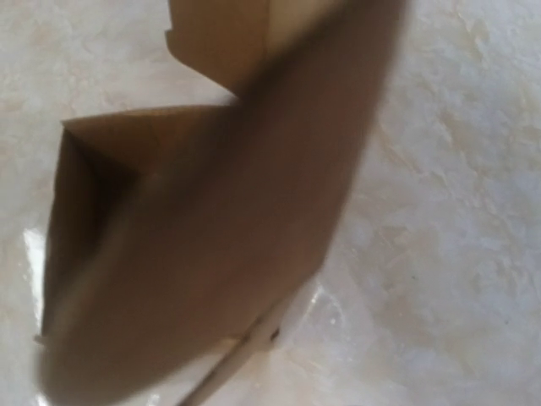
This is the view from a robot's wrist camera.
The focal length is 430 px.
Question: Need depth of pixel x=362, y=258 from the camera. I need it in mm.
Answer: 239 mm.

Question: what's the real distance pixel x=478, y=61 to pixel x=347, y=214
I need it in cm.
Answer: 16.6 cm.

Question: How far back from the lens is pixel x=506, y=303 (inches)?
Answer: 8.9 in.

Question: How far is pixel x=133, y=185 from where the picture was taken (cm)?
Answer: 25.5 cm.

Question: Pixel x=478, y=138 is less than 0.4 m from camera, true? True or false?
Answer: True.

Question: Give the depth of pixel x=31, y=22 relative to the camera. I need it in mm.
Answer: 326 mm.

